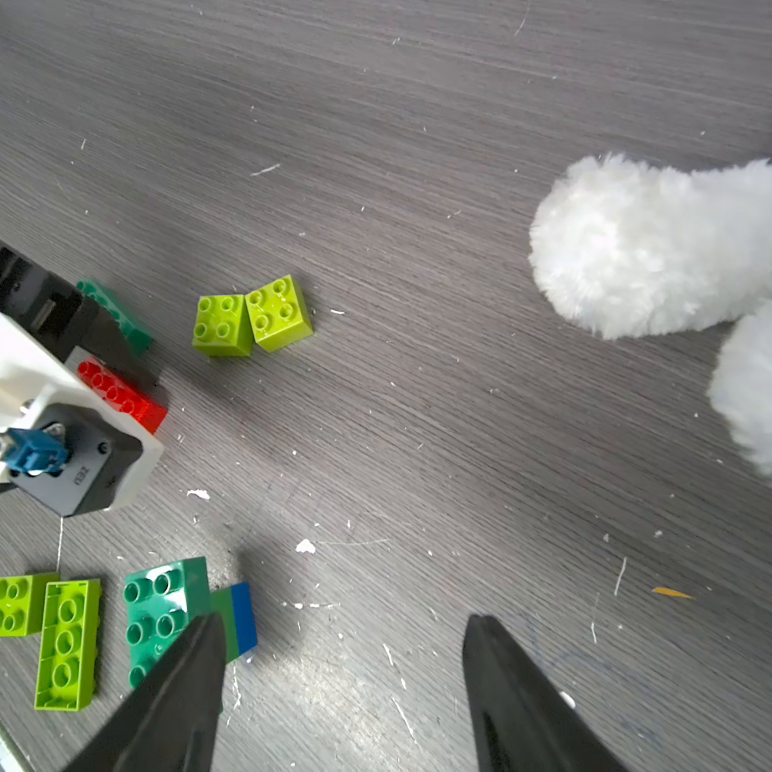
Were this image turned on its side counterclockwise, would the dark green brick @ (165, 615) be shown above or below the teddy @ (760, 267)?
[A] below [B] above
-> A
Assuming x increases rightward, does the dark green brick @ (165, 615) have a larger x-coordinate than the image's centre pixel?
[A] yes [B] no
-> B
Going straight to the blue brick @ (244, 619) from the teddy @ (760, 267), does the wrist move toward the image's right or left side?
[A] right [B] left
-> B
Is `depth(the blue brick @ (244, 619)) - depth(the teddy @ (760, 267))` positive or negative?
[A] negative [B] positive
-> B
